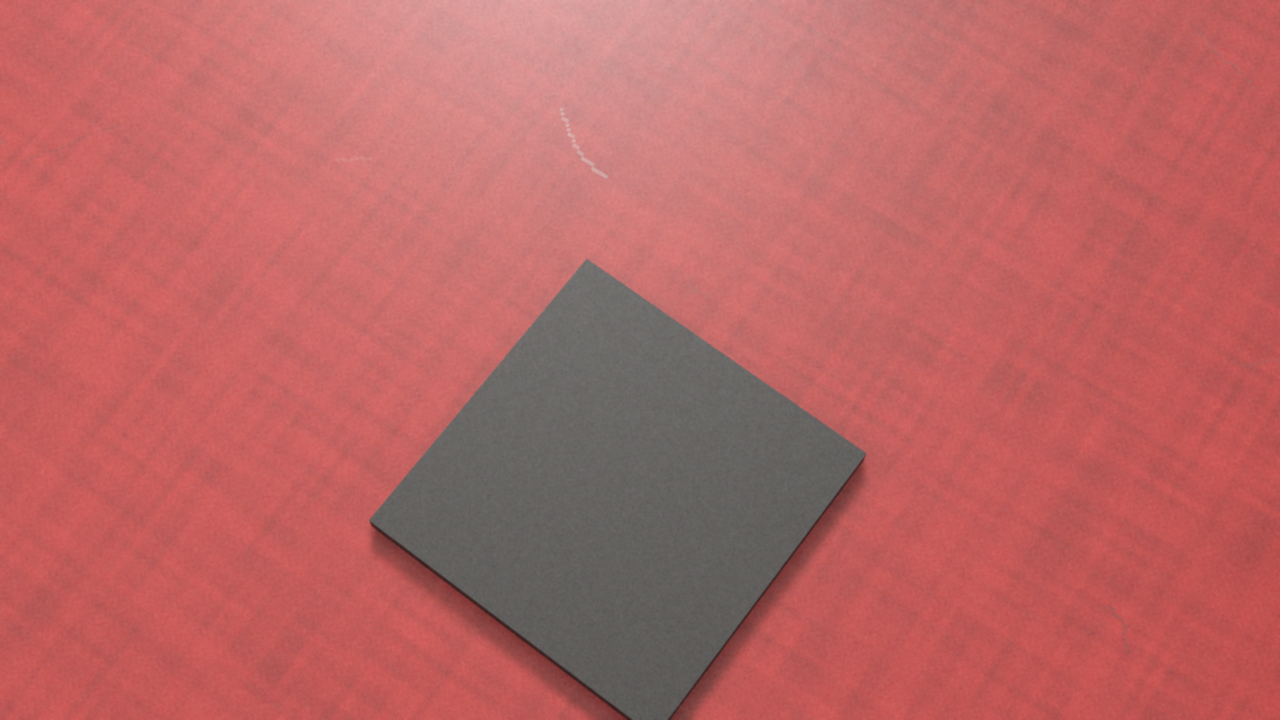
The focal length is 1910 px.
I'm wondering how far the tile @ (619, 495) is from pixel (1244, 571). No need to be exact. Write numbers in words.

Ten centimetres

From this vantage point, how far off is pixel (1250, 298)? No need to be exact. Write numbers in words.

Thirty-two centimetres

Tell me the distance from the viewpoint to the tile @ (619, 495). No need to be exact. Write numbers in words.

Thirty centimetres

What is the depth value of pixel (1244, 571)? No need to be exact. Write numbers in words.

Thirty centimetres

